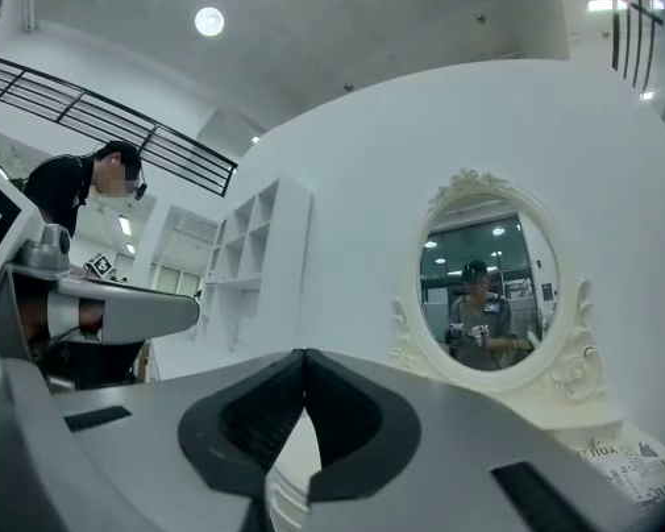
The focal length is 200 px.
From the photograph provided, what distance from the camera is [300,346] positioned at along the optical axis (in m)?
0.955

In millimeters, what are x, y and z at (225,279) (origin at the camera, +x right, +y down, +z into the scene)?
(-713, 100, 1226)

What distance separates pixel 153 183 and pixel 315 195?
99.76 inches

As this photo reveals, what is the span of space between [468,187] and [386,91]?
101.3cm

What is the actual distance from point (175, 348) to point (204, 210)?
2224 millimetres

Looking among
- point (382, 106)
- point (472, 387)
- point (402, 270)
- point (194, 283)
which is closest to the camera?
point (472, 387)

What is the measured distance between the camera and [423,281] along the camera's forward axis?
0.701m

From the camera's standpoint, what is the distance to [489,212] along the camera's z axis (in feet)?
1.985

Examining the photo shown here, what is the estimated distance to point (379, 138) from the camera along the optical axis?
3.284 ft

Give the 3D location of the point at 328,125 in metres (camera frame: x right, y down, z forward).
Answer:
(-0.006, -1.131, 1.406)

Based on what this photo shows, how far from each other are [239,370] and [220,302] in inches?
58.35

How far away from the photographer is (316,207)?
3.890ft

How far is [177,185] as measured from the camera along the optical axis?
2241 millimetres

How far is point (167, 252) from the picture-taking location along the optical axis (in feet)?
11.444

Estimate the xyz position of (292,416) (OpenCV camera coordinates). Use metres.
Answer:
(-0.019, 0.082, 0.093)

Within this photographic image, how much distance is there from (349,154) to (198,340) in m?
1.733

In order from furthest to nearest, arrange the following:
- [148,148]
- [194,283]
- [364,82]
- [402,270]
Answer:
1. [194,283]
2. [364,82]
3. [148,148]
4. [402,270]

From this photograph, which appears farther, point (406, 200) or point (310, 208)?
point (310, 208)

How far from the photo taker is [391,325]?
0.707 m

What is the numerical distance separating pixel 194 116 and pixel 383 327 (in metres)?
4.433

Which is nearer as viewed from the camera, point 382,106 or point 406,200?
point 406,200

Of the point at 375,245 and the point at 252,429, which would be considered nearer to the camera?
the point at 252,429

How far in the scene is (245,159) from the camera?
275.3 cm
